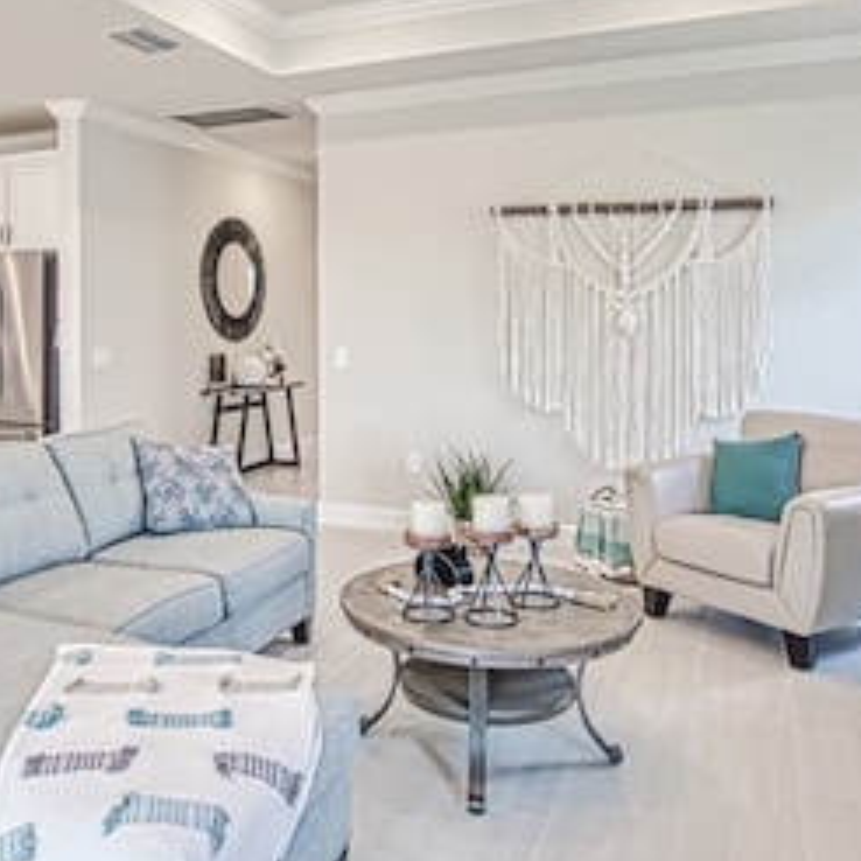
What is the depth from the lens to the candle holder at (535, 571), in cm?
295.7
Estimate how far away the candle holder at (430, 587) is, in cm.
292.1
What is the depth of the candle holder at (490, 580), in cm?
286.4
